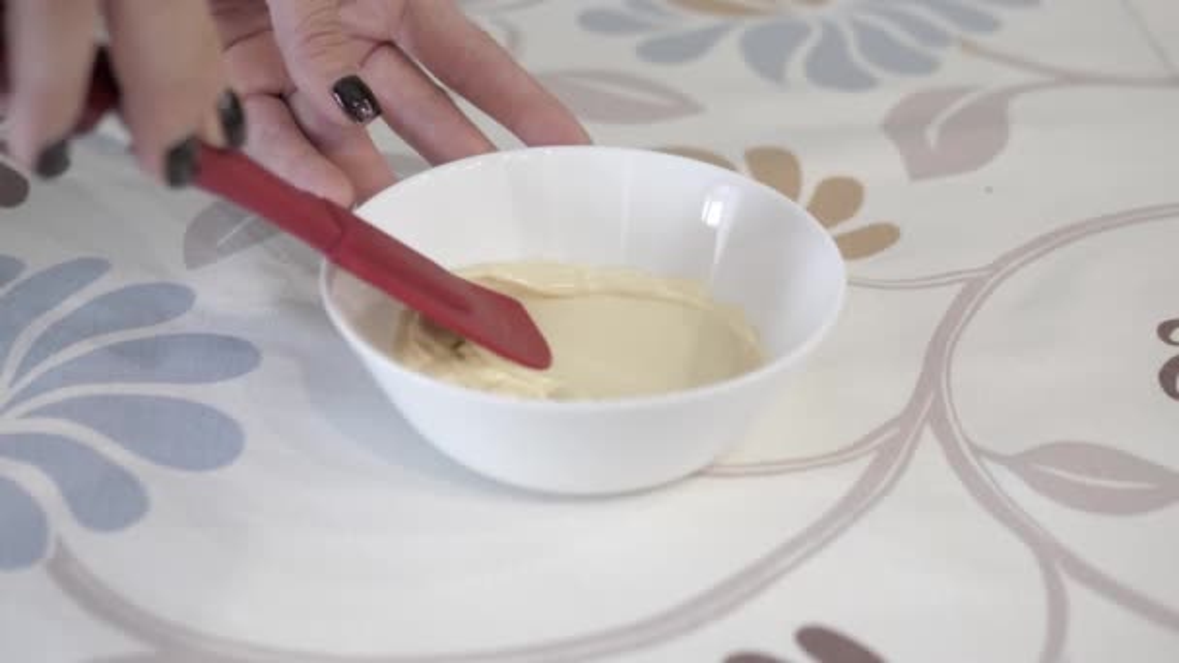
Prompt: depth from camera for the creamy batter
Answer in cm. Roughly is fine. Tell me briefly.
Response: Somewhere near 51cm.

Prompt: Along whichever side is longest, how long is the bowl rim (cm)? Roughly is fine. Tell me briefly.
Response: 13cm end to end.

Prompt: So how long's the white ceramic bowl (cm)? Roughly is fine. Answer in a sentence.
Response: It measures roughly 16cm.

Prompt: Any idea how far the red silicone spatula at (357, 247) is from the bowl rim at (609, 402) (cm)? Roughly is fine. Tell me briefly.
Response: Around 8cm, point to point.

Prompt: What is the maximum extent of the creamy batter (cm)? Roughly is fine. Tell me briefly.
Response: Probably 11cm.

